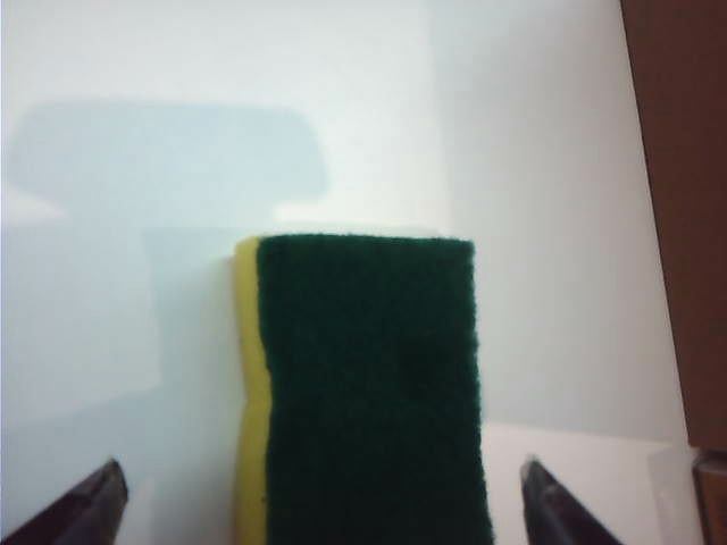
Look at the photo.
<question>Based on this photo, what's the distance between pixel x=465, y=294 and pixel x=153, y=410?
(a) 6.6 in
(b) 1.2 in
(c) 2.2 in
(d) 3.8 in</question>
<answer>(d)</answer>
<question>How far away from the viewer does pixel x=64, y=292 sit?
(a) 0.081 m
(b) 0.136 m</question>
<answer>(b)</answer>
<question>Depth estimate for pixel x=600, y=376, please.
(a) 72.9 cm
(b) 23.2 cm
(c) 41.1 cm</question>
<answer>(b)</answer>
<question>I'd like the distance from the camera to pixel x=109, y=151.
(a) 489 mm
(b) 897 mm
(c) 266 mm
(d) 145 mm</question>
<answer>(d)</answer>
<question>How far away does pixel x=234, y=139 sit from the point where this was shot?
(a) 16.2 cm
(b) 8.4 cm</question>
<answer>(a)</answer>
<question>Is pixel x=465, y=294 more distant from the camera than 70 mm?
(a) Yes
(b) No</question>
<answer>(a)</answer>
